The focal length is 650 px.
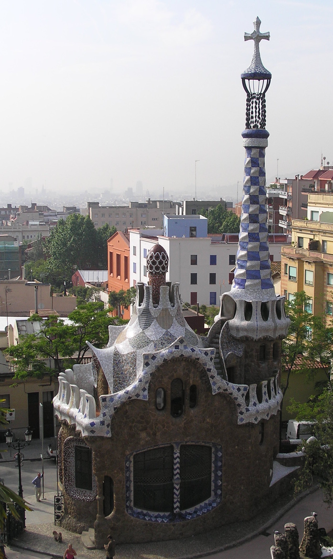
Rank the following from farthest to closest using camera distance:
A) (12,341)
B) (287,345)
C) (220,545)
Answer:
(12,341)
(287,345)
(220,545)

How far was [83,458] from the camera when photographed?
2120 centimetres

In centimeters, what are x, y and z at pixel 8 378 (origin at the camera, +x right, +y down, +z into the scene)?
(-753, 469, 3083)

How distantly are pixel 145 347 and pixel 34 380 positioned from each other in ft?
38.1

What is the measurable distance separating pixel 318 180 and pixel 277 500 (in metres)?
60.3

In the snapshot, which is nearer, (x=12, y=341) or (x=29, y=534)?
(x=29, y=534)

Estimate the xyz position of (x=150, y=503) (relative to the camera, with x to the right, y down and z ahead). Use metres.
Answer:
(-0.52, 7.14, 20.67)

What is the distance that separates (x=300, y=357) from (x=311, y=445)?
11402mm

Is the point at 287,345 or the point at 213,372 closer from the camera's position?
the point at 213,372

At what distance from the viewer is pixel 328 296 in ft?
134

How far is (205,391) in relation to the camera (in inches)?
810

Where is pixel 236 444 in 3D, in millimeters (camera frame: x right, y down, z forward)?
(2307, 5416, 21312)

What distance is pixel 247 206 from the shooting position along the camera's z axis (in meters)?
23.1

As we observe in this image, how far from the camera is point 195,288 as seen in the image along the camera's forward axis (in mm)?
61094

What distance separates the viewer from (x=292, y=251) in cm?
4522

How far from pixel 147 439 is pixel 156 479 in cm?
149

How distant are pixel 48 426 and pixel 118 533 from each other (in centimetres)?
1186

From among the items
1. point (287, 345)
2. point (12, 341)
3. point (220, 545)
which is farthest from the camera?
point (12, 341)

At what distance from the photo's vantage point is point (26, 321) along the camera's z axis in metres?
39.2

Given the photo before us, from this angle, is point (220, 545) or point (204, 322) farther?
point (204, 322)

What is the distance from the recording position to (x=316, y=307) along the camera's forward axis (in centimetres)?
4097

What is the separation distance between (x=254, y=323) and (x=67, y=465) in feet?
26.0

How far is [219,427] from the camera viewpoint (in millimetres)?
21000
